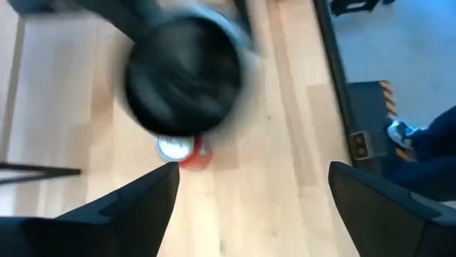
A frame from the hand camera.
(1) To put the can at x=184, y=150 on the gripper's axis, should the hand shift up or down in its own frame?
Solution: down
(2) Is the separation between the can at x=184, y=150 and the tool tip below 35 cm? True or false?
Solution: true
